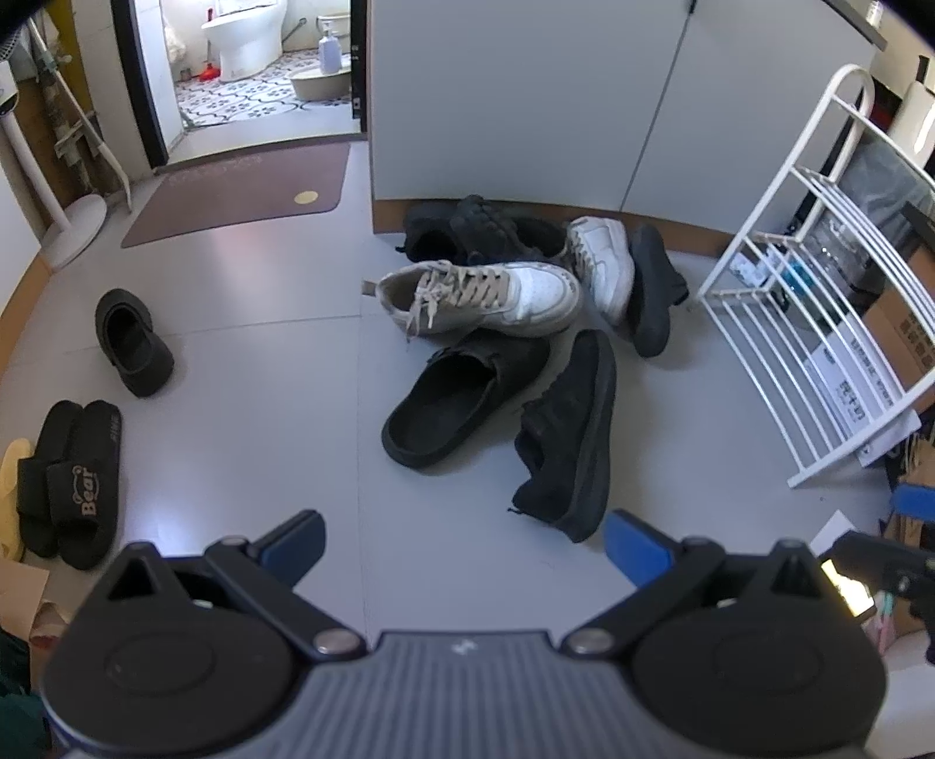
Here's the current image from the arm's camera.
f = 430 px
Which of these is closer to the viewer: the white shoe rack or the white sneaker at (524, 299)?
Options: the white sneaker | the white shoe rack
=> the white sneaker
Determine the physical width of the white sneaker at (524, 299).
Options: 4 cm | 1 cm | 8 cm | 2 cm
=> 8 cm
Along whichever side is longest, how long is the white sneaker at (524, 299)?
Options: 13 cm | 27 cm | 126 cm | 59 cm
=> 27 cm
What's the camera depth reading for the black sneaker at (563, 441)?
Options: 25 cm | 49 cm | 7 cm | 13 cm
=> 49 cm
